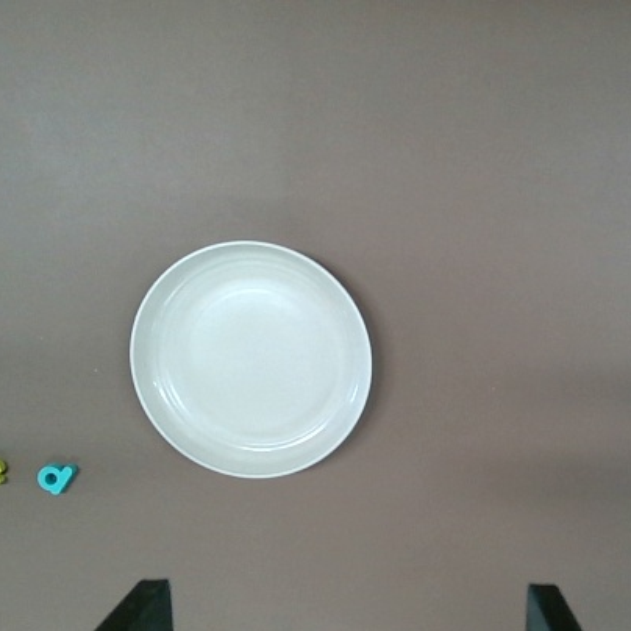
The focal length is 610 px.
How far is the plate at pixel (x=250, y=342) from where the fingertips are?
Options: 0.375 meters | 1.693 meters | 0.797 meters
0.375 meters
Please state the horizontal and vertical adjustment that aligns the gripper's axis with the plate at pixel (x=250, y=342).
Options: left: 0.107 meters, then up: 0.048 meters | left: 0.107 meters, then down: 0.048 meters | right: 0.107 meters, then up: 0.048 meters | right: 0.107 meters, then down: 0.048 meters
left: 0.107 meters, then up: 0.048 meters
